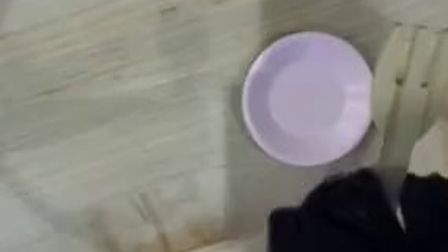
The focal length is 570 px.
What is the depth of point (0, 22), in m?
0.323
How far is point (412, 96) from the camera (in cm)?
19.4
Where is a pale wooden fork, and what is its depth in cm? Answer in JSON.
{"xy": [406, 93], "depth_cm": 19.4}
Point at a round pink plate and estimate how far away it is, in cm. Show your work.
Location: (307, 96)
Edges: (306, 32), (306, 166)
Size in the image = 166 - 32 = 134 px
Physical size ≈ 7.9 cm
Distance from the camera = focal length × physical size / size in the image = 570 × 7.9 / 134 = 33.6 cm
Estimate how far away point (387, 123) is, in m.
0.196
